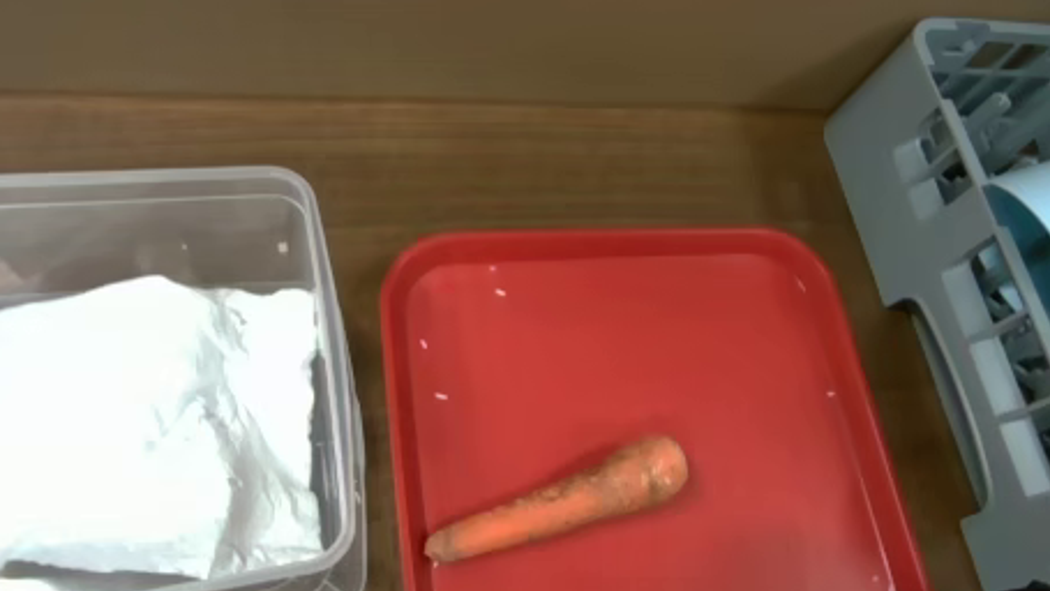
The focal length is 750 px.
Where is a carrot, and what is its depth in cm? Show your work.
Position in the image: (640, 479)
Edge pixels: (451, 560), (683, 457)
Size in pixels = sqrt((683 - 451)^2 + (560 - 457)^2) = 254 px
Real size: about 13.4 cm
Distance = focal length * real size / size in pixels = 750 * 13.4 / 254 = 39.6 cm
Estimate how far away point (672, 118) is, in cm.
54.7
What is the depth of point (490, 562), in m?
0.400
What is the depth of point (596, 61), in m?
0.491
